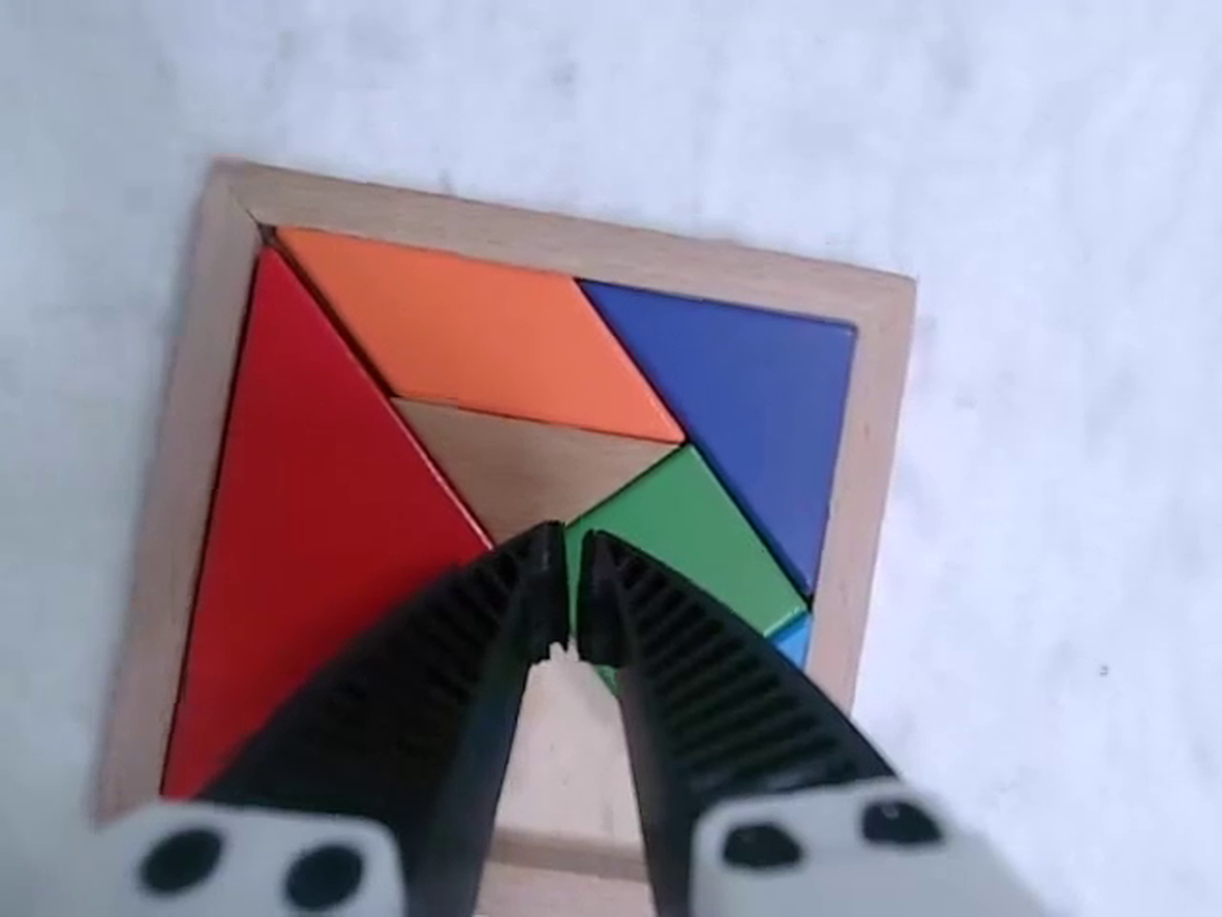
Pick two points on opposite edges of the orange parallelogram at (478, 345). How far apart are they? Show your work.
Physical span: about 2.4 cm
Opposite edges: (467, 407), (493, 264)
Apparent span = sqrt((493 - 467)^2 + (407 - 264)^2) = 145 px
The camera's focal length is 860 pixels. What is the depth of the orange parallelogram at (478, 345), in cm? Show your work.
Depth = focal length * physical span / apparent span = 860 * 2.4 / 145 = 14.2 cm
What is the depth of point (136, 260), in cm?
15.1
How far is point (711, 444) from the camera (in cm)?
14.4
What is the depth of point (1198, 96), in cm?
15.5
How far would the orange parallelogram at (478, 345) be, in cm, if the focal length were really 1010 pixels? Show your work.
Depth = focal length * physical span / apparent span = 1010 * 2.4 / 145 = 16.7 cm
